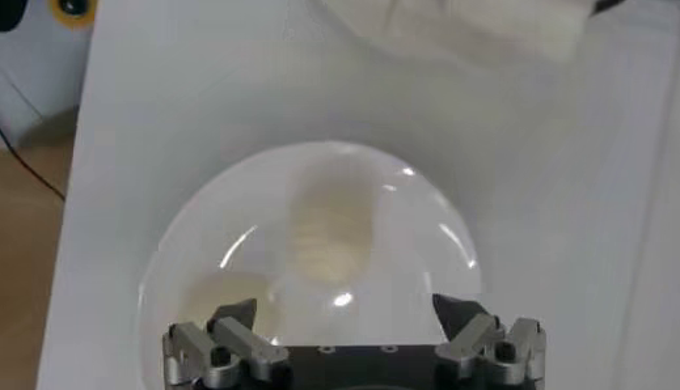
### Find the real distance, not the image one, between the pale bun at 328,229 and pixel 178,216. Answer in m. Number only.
0.129

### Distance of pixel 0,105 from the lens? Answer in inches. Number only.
29.6

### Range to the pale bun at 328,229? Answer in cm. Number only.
38.9

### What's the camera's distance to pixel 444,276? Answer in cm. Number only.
41.4

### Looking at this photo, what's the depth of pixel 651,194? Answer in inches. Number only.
19.7

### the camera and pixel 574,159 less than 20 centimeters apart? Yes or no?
No.

